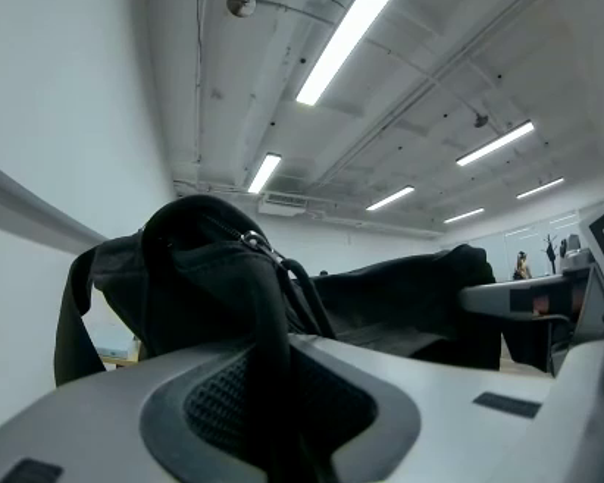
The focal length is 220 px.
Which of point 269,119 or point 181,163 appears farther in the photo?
point 181,163

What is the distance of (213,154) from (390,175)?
363.1cm

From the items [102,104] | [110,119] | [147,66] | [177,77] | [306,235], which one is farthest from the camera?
[306,235]

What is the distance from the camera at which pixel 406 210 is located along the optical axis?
19.125ft

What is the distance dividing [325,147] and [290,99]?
1159 mm

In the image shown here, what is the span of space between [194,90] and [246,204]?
10.110 ft

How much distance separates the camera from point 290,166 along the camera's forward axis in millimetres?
3884

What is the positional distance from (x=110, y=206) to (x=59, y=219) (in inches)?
18.67

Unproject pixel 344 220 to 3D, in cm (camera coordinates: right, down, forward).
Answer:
(98.6, -46.9, 511.4)

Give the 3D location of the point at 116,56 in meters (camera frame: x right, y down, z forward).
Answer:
(-1.073, -1.125, 0.785)

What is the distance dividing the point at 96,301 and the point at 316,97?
247.3 centimetres

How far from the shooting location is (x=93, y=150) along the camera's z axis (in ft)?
2.771

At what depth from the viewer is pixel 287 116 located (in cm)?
269.9

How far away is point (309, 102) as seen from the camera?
180.0 cm

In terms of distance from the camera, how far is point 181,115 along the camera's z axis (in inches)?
82.53

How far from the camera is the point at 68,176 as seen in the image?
661 mm

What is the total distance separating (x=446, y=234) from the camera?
6.390m

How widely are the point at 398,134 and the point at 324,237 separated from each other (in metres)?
2.721

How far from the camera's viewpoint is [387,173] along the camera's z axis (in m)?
4.592

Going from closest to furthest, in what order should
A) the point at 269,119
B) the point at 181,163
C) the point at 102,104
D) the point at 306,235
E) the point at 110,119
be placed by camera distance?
the point at 102,104
the point at 110,119
the point at 269,119
the point at 181,163
the point at 306,235

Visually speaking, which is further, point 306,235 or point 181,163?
point 306,235

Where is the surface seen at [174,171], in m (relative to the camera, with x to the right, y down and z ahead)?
(-2.064, -1.153, 3.119)
